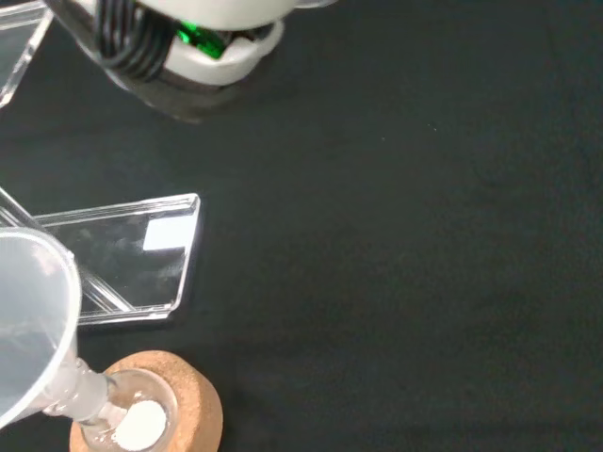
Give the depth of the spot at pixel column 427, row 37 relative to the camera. About 477 millimeters
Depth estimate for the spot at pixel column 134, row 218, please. About 456 millimeters
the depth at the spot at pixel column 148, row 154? About 496 millimeters
